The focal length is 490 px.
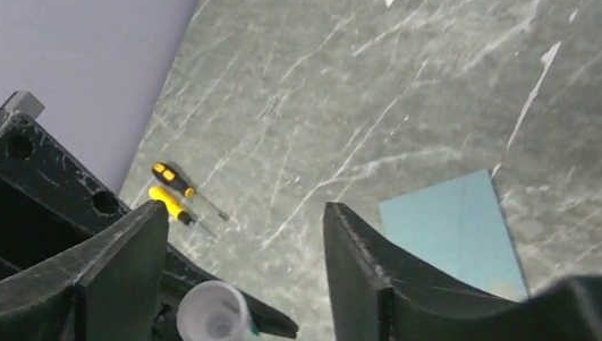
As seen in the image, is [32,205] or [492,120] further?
[492,120]

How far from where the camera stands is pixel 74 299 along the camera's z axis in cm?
7.5

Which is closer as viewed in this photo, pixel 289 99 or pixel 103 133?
pixel 289 99

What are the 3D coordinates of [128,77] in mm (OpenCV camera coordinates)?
(-265, -142, 731)

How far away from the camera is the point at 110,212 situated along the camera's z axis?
0.167 meters

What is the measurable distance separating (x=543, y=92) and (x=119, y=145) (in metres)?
0.600

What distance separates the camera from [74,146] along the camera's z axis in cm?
71.2

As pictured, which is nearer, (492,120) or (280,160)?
(492,120)

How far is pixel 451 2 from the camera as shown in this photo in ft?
1.621

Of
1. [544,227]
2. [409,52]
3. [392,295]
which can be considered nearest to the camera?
[392,295]

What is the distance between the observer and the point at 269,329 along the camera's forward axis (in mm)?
177

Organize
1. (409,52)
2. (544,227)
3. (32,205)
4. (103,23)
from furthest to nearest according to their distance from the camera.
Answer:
1. (103,23)
2. (409,52)
3. (544,227)
4. (32,205)

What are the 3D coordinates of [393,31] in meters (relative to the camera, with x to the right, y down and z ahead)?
(0.098, -0.149, 0.528)

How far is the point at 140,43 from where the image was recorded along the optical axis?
72.3 centimetres

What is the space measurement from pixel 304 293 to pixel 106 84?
42.8 centimetres

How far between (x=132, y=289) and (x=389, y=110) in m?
0.459

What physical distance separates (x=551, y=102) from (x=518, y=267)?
14.2cm

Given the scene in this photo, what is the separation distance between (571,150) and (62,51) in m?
0.611

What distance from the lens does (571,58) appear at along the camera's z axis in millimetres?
425

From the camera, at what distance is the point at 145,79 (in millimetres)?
754

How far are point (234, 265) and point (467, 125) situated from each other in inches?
12.65

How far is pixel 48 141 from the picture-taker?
0.156 meters

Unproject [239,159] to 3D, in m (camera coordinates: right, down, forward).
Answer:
(-0.080, -0.015, 0.634)
